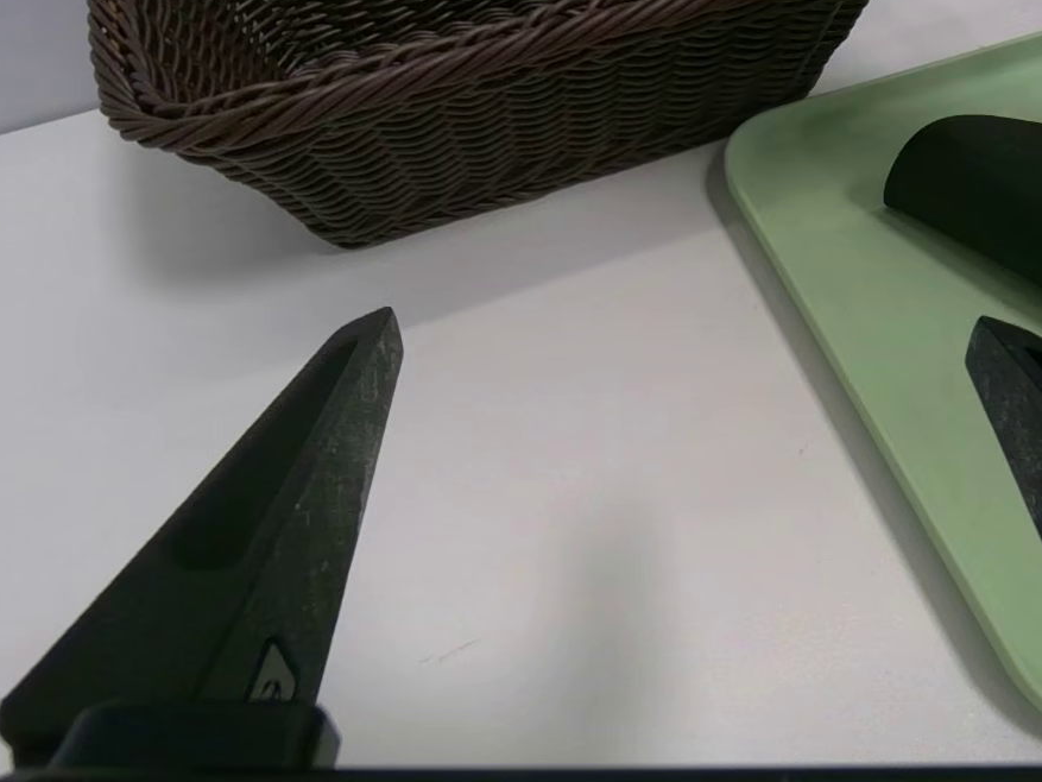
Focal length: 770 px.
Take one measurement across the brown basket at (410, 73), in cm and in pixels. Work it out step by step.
True span ≈ 27.1 cm
Opposite edges: (99, 86), (810, 86)
Span in pixels = 810 − 99 = 711 px
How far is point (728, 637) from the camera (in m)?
0.228
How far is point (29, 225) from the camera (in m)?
0.361
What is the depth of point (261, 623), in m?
0.072
